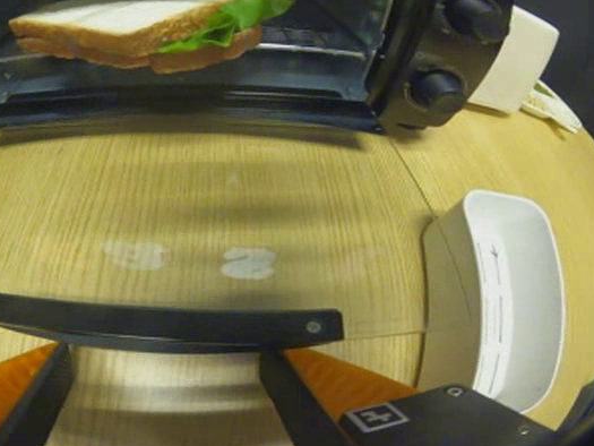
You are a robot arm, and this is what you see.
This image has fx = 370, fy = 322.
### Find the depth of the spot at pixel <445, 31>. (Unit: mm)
The camera is 155 millimeters from the spot at pixel <445, 31>.

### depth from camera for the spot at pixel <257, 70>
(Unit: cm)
20.7 centimeters or so.

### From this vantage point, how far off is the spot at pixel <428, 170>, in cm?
Somewhere near 23.3 centimeters.

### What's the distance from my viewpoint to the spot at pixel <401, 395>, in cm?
Depth: 10.2 centimeters.

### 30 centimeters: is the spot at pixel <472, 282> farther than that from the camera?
No.

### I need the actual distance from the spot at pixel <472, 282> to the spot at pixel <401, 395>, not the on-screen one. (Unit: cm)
It's about 6.7 centimeters.

